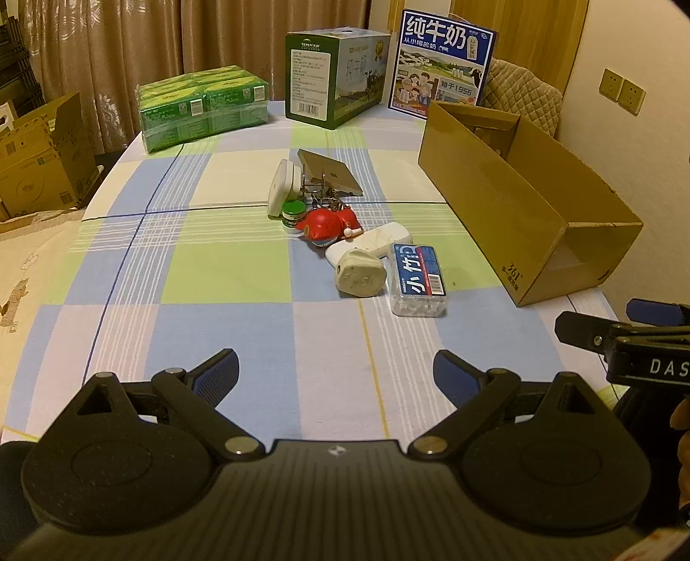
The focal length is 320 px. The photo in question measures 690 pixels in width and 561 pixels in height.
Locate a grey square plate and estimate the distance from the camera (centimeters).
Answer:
(330, 171), 46.3 centimeters

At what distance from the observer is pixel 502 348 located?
30.9cm

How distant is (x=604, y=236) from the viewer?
28.1 centimetres

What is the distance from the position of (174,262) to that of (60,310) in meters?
0.169

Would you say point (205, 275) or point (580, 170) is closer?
point (205, 275)

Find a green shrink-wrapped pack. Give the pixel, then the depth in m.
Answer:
(203,106), 0.521 m

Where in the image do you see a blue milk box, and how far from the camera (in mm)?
(440, 65), 610 mm

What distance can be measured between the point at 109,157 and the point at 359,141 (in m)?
1.512

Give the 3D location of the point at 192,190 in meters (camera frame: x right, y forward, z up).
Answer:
(-0.223, 0.454, 0.131)

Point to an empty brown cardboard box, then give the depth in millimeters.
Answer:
(518, 207), 318 millimeters

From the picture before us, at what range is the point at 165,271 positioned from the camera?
0.345 m

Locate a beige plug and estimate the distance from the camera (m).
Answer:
(360, 278), 0.324 m

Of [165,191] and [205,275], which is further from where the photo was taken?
[165,191]

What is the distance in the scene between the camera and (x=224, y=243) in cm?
38.4

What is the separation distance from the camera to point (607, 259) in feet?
1.066

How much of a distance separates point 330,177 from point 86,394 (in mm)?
424

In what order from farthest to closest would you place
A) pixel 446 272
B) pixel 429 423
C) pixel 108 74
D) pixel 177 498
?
pixel 108 74
pixel 446 272
pixel 429 423
pixel 177 498

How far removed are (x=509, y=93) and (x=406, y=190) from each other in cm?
58.1

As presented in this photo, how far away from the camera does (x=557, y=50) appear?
0.642 meters

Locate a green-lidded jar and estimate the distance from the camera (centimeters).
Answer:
[293,216], 38.9 centimeters

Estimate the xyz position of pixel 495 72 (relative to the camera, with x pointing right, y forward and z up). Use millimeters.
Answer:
(434, 677, 555)

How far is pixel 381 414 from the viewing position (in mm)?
258

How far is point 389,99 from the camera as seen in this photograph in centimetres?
73.7
